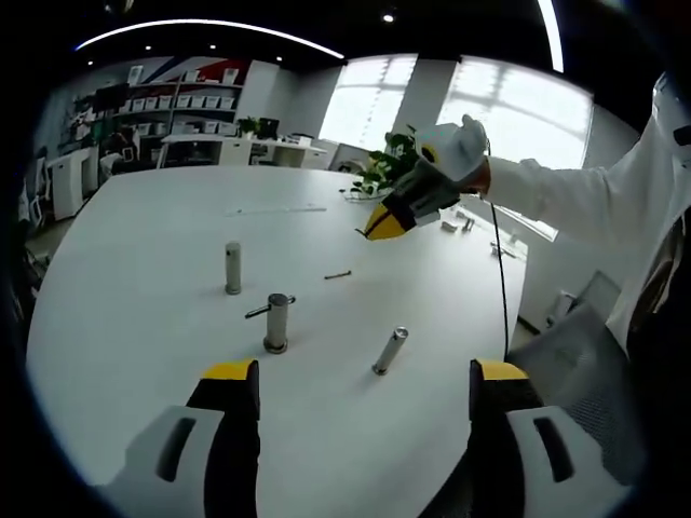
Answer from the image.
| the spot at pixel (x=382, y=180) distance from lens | 84.6 cm |
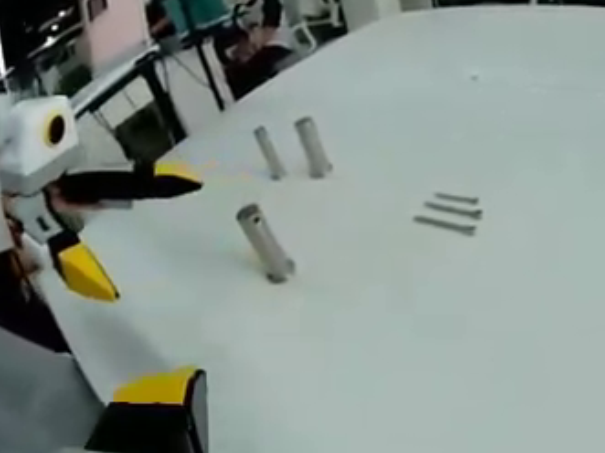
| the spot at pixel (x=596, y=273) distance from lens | 19.9 cm |
